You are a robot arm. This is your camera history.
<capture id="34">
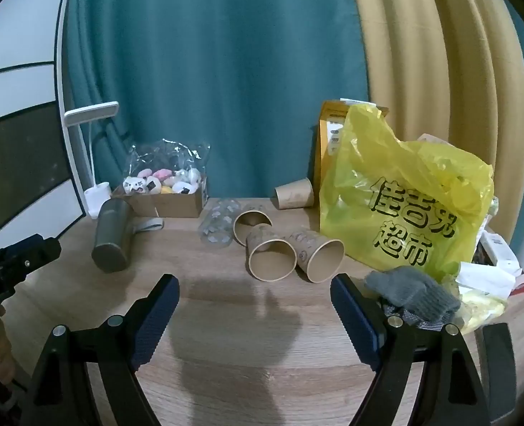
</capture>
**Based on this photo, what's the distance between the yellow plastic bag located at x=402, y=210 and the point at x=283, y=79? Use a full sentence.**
Between the yellow plastic bag located at x=402, y=210 and the point at x=283, y=79, the distance is 357 mm.

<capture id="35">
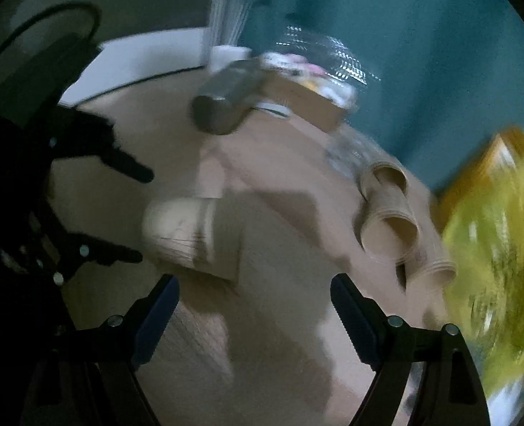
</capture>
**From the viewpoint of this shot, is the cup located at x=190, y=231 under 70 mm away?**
nope

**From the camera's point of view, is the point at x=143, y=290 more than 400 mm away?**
nope

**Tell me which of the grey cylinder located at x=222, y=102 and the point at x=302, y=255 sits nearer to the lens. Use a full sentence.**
For the grey cylinder located at x=222, y=102 versus the point at x=302, y=255, closer to the camera is the point at x=302, y=255.

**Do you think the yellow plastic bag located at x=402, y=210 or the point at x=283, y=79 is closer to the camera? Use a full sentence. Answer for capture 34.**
The nearer to the camera, of the yellow plastic bag located at x=402, y=210 and the point at x=283, y=79, is the yellow plastic bag located at x=402, y=210.

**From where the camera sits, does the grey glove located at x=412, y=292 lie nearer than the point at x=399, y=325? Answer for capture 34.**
nope

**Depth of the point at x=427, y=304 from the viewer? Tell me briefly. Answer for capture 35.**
The scene depth at the point at x=427, y=304 is 205 mm.

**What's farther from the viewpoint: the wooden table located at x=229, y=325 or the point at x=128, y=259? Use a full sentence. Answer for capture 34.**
Of the pair the wooden table located at x=229, y=325 and the point at x=128, y=259, the one farther out is the point at x=128, y=259.

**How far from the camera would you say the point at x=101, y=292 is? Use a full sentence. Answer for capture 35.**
Looking through the camera, the point at x=101, y=292 is about 144 mm away.

